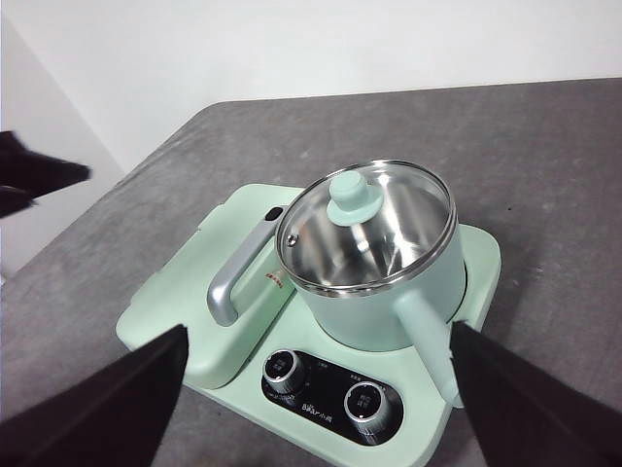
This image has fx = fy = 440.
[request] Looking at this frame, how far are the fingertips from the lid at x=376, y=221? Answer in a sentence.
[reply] The straight-line distance between the gripper tips and the lid at x=376, y=221 is 9.1 inches.
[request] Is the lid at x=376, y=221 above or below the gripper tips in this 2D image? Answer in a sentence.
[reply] The lid at x=376, y=221 appears above the gripper tips in the 2D image.
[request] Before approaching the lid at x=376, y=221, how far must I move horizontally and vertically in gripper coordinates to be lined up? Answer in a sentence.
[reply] The in-plane displacement from the gripper axis to the lid at x=376, y=221 amounts to 1.8 inches to the right and 1.8 inches down.
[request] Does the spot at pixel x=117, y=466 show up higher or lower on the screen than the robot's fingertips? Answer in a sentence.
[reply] In the image, the spot at pixel x=117, y=466 appears lower than the robot's fingertips.
